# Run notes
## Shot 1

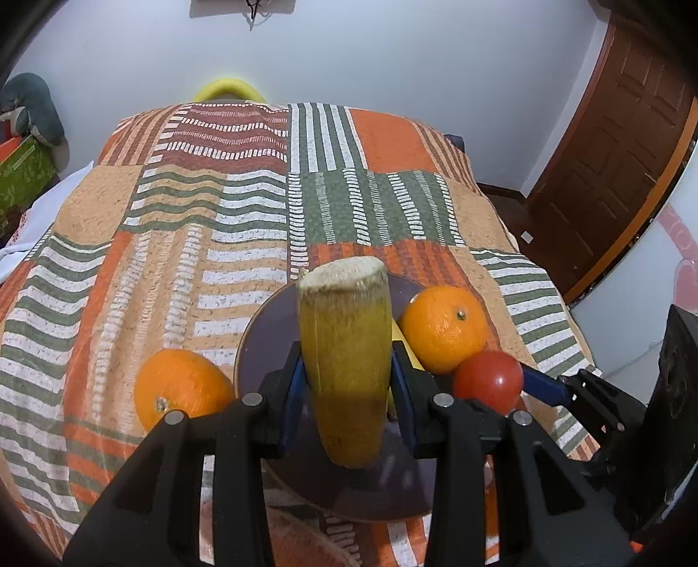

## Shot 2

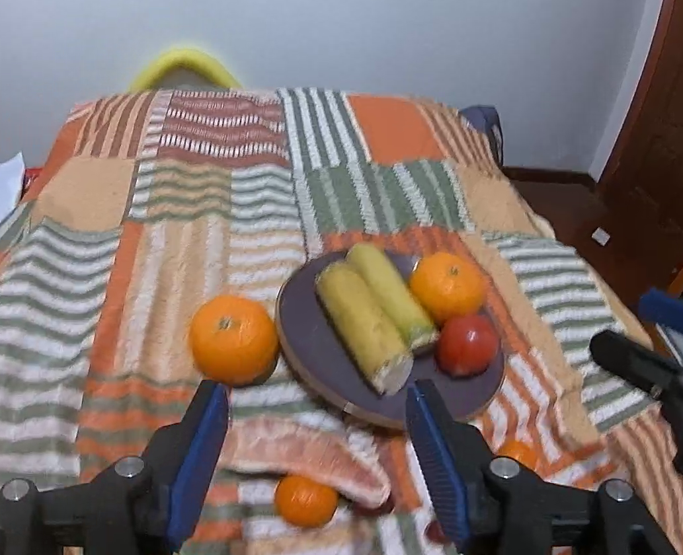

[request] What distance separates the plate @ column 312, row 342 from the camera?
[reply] The plate @ column 312, row 342 lies at roughly 29.7 centimeters from the camera.
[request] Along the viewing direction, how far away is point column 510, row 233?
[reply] The depth of point column 510, row 233 is 49.0 centimeters.
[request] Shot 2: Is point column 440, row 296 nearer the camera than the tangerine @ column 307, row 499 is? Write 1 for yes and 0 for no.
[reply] 0
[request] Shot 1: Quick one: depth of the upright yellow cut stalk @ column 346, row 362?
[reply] The upright yellow cut stalk @ column 346, row 362 appears at a camera distance of 8.6 centimeters.
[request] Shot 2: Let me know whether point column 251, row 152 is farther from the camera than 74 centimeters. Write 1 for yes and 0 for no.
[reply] 0
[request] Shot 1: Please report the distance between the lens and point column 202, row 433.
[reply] Looking through the camera, point column 202, row 433 is about 6.0 centimeters away.
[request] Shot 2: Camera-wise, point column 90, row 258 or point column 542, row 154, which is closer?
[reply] Of point column 90, row 258 and point column 542, row 154, nearest the camera position is point column 90, row 258.
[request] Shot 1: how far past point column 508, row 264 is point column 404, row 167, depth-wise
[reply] Behind point column 508, row 264, at a greater camera distance, sits point column 404, row 167, by 4.7 centimeters.
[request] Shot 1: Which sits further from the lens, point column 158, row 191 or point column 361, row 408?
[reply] Between point column 361, row 408 and point column 158, row 191, the object deeper in the scene is point column 158, row 191.
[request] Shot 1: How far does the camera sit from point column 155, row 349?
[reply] Point column 155, row 349 sits 14.7 centimeters from the camera.
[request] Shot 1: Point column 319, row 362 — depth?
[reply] The camera depth at point column 319, row 362 is 8.9 centimeters.
